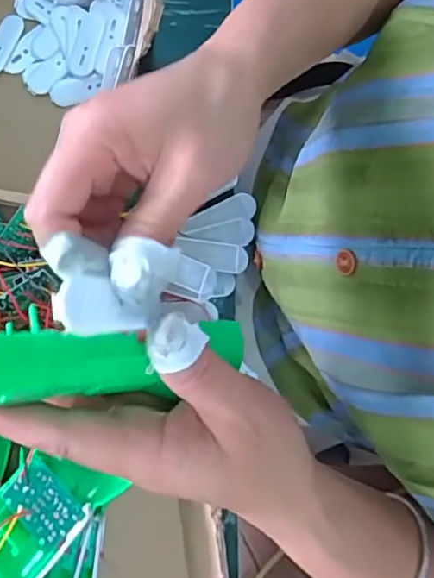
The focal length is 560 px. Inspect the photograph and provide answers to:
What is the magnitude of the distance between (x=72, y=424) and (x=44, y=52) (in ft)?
0.899

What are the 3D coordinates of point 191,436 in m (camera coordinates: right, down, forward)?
(-0.012, 0.052, 0.231)

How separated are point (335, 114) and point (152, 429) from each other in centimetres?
18.3

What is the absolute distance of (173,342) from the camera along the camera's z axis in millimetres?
209

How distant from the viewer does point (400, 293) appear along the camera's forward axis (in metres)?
0.286

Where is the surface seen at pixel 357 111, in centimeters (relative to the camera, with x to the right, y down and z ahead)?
(7.0, -8.9, 28.5)

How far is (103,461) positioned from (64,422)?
20 millimetres

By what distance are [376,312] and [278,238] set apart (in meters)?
0.084

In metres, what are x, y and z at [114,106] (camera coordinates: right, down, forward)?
(-0.037, -0.066, 0.195)

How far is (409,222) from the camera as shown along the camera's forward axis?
0.282 metres

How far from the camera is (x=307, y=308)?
338mm

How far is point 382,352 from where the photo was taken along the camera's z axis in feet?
0.963

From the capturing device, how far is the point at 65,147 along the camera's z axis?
0.193m

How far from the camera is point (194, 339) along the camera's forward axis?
0.218 metres

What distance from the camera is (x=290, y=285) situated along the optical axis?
0.351 metres

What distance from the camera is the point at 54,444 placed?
219 mm
